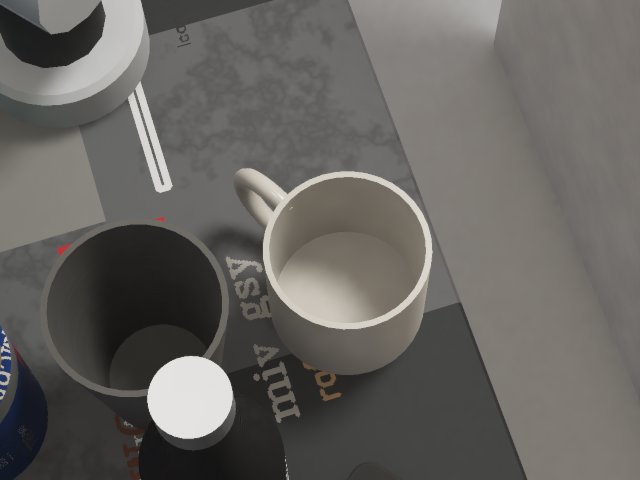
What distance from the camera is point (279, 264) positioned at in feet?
2.530

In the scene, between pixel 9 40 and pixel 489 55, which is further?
pixel 489 55

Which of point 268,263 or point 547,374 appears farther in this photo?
point 547,374

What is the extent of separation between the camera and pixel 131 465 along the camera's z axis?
751 mm

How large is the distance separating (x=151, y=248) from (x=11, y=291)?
0.122 m

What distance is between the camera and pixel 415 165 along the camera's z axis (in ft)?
5.449

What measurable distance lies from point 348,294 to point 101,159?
0.156 meters

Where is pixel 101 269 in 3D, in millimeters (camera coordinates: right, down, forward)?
(-103, 14, 705)

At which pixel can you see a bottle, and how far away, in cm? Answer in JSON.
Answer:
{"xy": [207, 428], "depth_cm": 52.1}

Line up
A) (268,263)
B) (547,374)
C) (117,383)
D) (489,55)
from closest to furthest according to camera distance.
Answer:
(268,263) < (117,383) < (547,374) < (489,55)

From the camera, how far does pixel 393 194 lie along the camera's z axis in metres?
0.727

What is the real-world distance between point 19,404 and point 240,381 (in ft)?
0.405

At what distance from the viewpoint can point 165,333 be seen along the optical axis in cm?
77.3

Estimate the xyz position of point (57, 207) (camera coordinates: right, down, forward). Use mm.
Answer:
(-141, -18, 804)

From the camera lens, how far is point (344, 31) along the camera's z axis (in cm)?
84.2

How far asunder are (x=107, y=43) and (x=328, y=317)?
18.9 cm

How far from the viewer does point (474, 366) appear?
768mm

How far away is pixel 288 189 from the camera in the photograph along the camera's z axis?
0.806 meters
